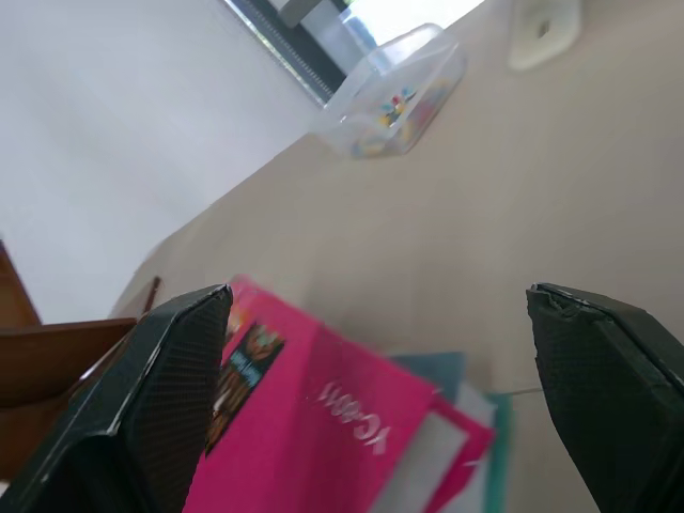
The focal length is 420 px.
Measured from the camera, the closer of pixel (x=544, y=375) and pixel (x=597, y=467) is pixel (x=597, y=467).
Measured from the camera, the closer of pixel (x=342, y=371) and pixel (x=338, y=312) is pixel (x=342, y=371).
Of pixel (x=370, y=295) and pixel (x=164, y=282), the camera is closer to pixel (x=370, y=295).
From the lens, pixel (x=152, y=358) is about 0.064 meters away.
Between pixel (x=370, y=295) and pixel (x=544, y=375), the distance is 0.144 meters.
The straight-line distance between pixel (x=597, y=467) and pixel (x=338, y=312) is 0.180 meters.
